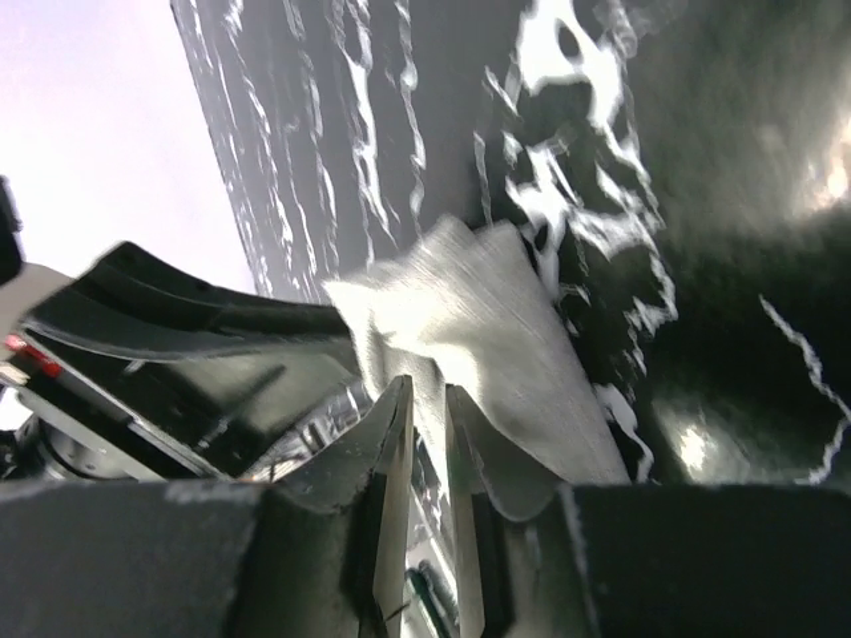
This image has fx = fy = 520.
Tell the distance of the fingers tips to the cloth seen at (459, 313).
Around 3 cm.
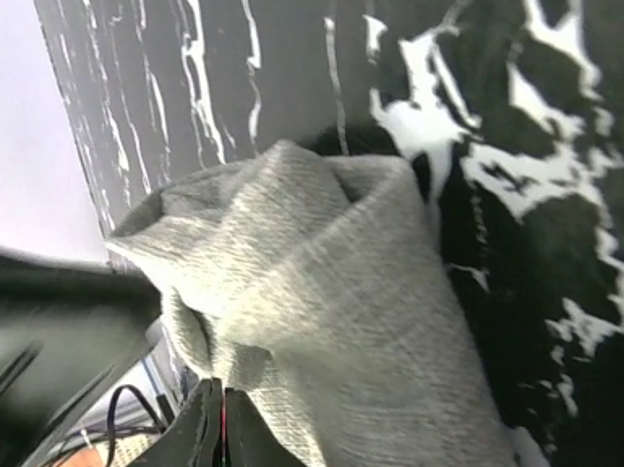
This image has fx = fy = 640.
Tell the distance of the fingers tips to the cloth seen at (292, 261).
Around 6 cm.
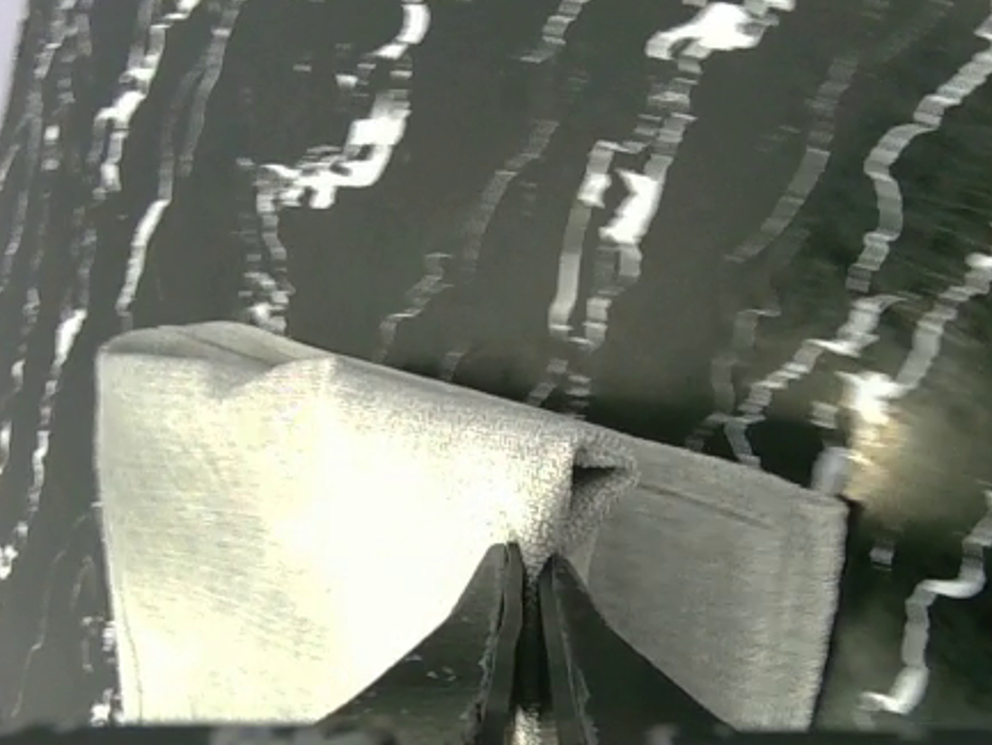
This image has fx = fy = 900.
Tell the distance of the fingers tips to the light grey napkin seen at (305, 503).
Around 11 cm.
